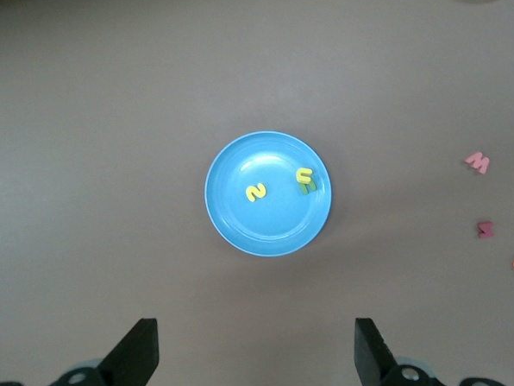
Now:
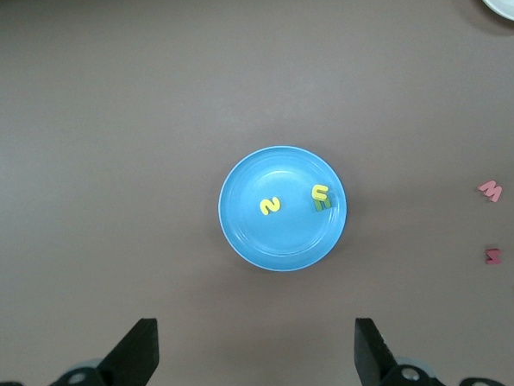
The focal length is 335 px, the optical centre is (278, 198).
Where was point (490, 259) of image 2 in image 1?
[483, 232]
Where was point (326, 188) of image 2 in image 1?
[310, 171]
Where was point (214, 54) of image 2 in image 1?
[191, 47]
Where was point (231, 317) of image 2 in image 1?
[227, 305]
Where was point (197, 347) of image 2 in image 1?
[196, 337]
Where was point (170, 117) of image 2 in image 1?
[153, 112]
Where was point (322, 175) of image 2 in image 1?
[306, 158]
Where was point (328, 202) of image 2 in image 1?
[313, 185]
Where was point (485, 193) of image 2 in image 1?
[473, 165]
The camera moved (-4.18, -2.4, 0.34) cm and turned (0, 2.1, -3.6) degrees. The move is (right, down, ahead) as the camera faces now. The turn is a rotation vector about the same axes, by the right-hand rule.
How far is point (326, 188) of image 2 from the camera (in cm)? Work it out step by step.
Match in image 1: (310, 171)
Lens distortion: small
With the camera's turn undone = (310, 171) rotated by (0, -2.1, 3.6) degrees = (299, 173)
Shift in x = 299 - 326 = -27 px
Pixels from centre = 299 - 278 = 21 px
Depth = (focal length * move right - pixels from centre * move ahead) / shift = (335 * (-4.18) - 21 * 0.34) / (-27) = (-1400.3 - 7.14) / (-27) = -1407.44 / (-27) = 52.1 cm
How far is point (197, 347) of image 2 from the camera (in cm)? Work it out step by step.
Match in image 1: (196, 337)
Lens distortion: small
With the camera's turn undone = (196, 337) rotated by (0, -2.1, 3.6) degrees = (174, 333)
Shift in x = 174 - 197 = -23 px
Pixels from centre = 174 - 278 = -104 px
Depth = (focal length * move right - pixels from centre * move ahead) / shift = (335 * (-4.18) - (-104) * 0.34) / (-23) = (-1400.3 - (-35.36)) / (-23) = -1364.94 / (-23) = 59.3 cm
